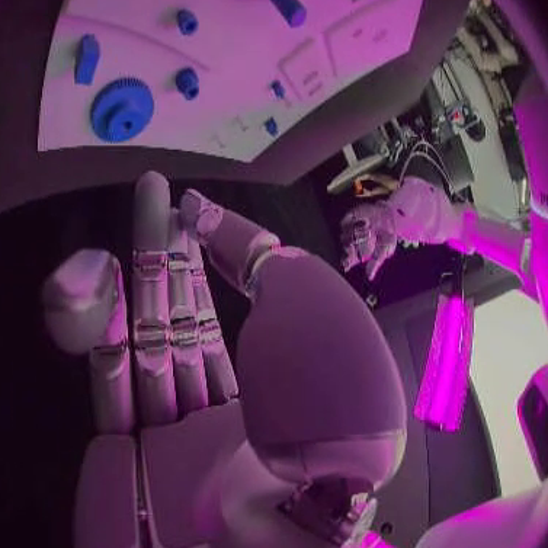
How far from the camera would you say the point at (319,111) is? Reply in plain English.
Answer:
In camera coordinates, the point at (319,111) has a depth of 14.0 in.
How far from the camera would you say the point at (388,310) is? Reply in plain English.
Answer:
In camera coordinates, the point at (388,310) has a depth of 97.7 in.
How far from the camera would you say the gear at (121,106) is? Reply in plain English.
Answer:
In camera coordinates, the gear at (121,106) has a depth of 4.4 in.
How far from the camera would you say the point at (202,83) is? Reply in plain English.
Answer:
In camera coordinates, the point at (202,83) has a depth of 6.5 in.
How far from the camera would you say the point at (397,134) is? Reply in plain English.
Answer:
In camera coordinates, the point at (397,134) has a depth of 44.5 in.
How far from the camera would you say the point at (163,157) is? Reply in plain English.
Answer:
In camera coordinates, the point at (163,157) has a depth of 9.3 in.
